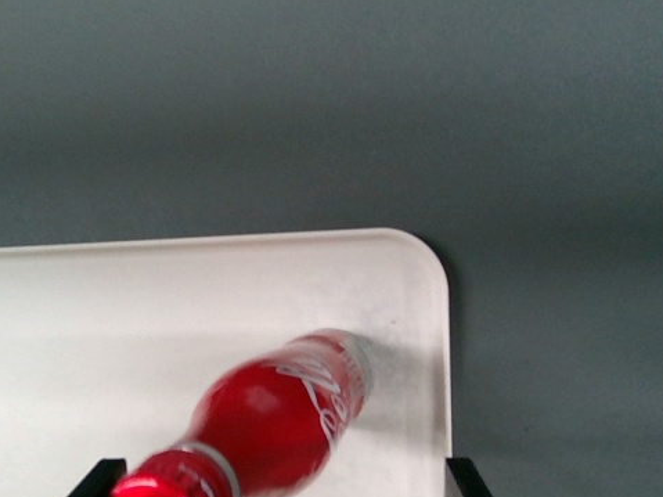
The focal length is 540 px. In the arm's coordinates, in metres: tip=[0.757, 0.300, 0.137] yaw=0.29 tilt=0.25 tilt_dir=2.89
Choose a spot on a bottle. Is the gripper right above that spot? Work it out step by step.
Bottle: pixel (266, 436)
Spot straight below the gripper: (280, 469)
Gap right in the picture ≈ -0.003 m
Gap up in the picture ≈ 0.009 m
Picture right, in the arm's axes = (cos(yaw), sin(yaw)) = (cos(0.29), sin(0.29)) = (0.958, 0.286)
Picture up, in the arm's axes = (-sin(yaw), cos(yaw)) = (-0.286, 0.958)
Move = gap right × picture right + gap up × picture up = -0.003 × (0.958, 0.286) + 0.009 × (-0.286, 0.958) = (-0.005, 0.008) m
Target = tip + move = (0.757, 0.300) + (-0.005, 0.008) = (0.752, 0.308) m
Distance to move = √((-0.005)² + 0.008²) = 0.009 m
Lined up (within 0.02 m)? 0.009 < 0.02, so yes
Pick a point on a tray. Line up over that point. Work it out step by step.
Tray: pixel (29, 356)
Spot straight below the gripper: (280, 469)
Gap right in the picture ≈ -0.215 m
Gap up in the picture ≈ 0.010 m
Picture right, in the arm's axes = (cos(yaw), sin(yaw)) = (cos(0.29), sin(0.29)) = (0.958, 0.286)
Picture up, in the arm's axes = (-sin(yaw), cos(yaw)) = (-0.286, 0.958)
Move = gap right × picture right + gap up × picture up = -0.215 × (0.958, 0.286) + 0.010 × (-0.286, 0.958) = (-0.209, -0.052) m
Target = tip + move = (0.757, 0.300) + (-0.209, -0.052) = (0.548, 0.248) m
Distance to move = √((-0.209)² + (-0.052)²) = 0.215 m
Lined up to begin with (within 0.02 m)? 0.215 ≥ 0.02, so no
